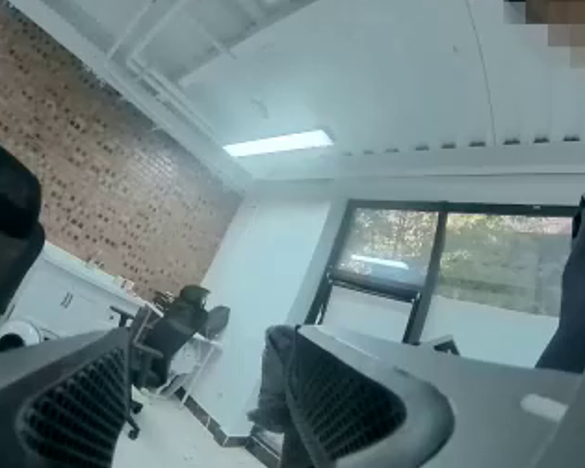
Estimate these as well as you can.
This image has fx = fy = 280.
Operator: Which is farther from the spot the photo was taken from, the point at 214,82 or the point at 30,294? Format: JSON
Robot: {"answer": "point at 214,82"}
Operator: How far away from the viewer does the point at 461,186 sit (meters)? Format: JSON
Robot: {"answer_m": 2.50}
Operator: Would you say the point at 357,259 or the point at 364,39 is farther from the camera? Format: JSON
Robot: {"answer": "point at 357,259"}
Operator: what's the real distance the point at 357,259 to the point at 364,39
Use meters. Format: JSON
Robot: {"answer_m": 1.97}
